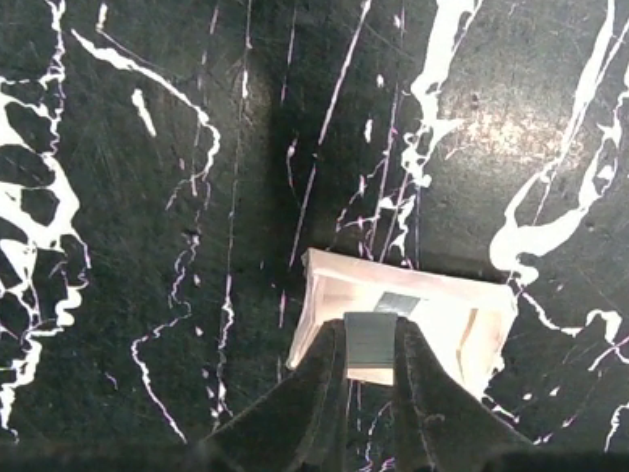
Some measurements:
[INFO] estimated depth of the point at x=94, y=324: 18.1 centimeters
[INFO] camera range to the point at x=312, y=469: 6.7 centimeters
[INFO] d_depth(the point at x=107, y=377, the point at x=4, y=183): 2.8 centimeters
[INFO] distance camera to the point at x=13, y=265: 17.4 centimeters
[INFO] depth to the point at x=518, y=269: 16.6 centimeters
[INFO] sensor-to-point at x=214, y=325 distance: 18.0 centimeters
